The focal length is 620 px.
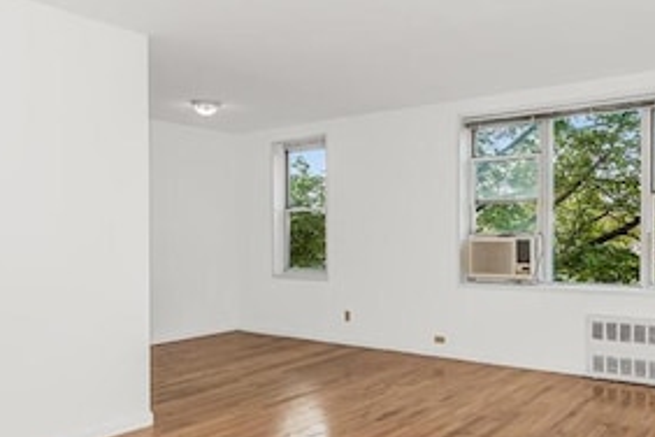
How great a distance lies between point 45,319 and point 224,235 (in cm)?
420

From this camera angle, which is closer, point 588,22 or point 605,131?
point 588,22

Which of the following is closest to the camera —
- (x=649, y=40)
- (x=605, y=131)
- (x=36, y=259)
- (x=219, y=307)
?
(x=36, y=259)

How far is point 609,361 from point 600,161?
65.0 inches

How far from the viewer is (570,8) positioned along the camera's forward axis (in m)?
3.55

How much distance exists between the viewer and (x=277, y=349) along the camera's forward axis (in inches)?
252

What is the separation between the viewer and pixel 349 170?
6.72 meters

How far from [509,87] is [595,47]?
1164 millimetres

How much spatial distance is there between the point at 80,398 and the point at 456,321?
3.53 metres

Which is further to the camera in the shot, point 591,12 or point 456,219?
point 456,219

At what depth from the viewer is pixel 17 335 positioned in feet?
10.8

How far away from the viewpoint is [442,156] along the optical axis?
19.8 feet

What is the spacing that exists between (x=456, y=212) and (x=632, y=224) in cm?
153

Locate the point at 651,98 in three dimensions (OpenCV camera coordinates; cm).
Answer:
(251, -91, 487)

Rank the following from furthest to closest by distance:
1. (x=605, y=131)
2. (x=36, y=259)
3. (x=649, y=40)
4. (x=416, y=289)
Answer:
1. (x=416, y=289)
2. (x=605, y=131)
3. (x=649, y=40)
4. (x=36, y=259)

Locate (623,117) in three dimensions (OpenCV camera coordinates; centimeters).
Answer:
(243, -81, 515)

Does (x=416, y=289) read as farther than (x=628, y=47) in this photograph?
Yes

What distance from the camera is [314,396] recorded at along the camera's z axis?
14.9 feet

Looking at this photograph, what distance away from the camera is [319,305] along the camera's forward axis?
6.97 metres

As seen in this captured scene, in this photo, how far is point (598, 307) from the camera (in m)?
5.07

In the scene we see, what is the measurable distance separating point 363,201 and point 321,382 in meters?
2.25

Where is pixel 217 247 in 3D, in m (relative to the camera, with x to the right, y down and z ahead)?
(-1.33, 0.37, 7.50)

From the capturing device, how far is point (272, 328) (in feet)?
24.1
